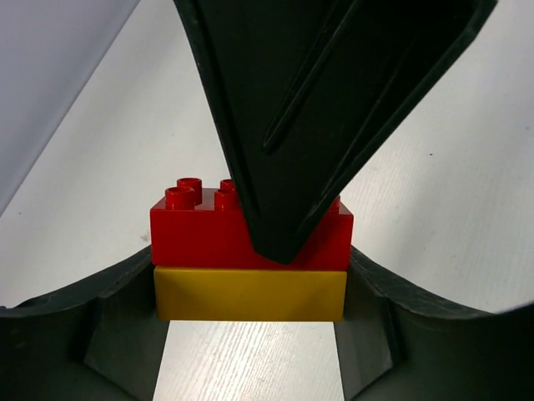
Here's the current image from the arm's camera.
Give me a length estimate for the lego at pixel 189,294. Answer in a sentence. -> Based on the photo, the length of the lego at pixel 189,294 is estimated at 2.5 in.
Depth of the lego at pixel 189,294 from the viewer? Answer in a sentence. -> In camera coordinates, the lego at pixel 189,294 has a depth of 4.4 in.
